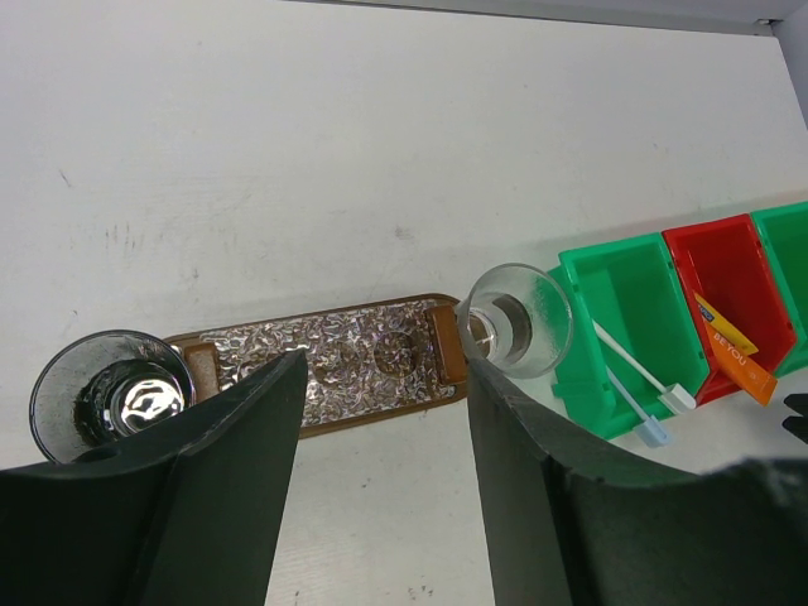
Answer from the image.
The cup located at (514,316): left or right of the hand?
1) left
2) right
2
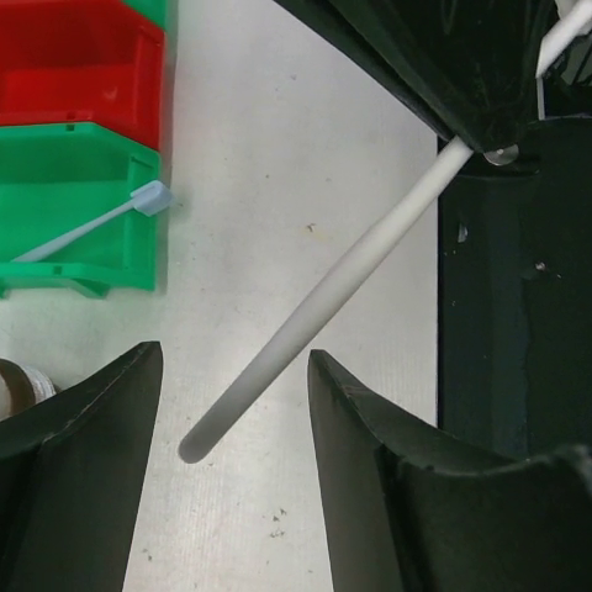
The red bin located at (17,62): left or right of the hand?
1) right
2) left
2
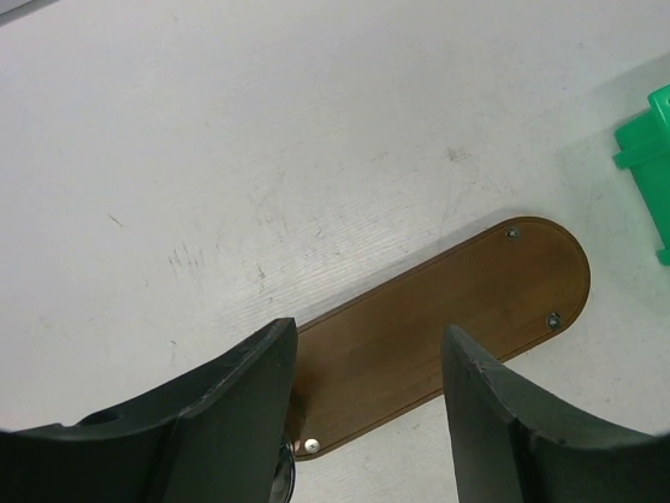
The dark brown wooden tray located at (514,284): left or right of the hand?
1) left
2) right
2
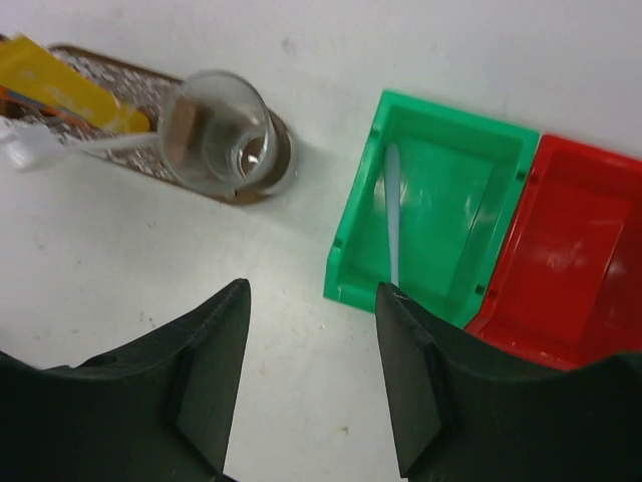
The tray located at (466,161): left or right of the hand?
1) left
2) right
2
